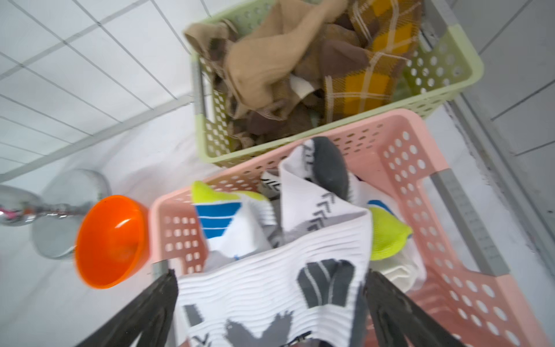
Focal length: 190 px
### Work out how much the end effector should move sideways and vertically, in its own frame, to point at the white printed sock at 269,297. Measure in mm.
left: 1 millimeter, down: 84 millimeters

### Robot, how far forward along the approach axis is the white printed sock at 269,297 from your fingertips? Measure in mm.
roughly 48 millimeters

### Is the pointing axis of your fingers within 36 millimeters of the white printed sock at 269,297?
no

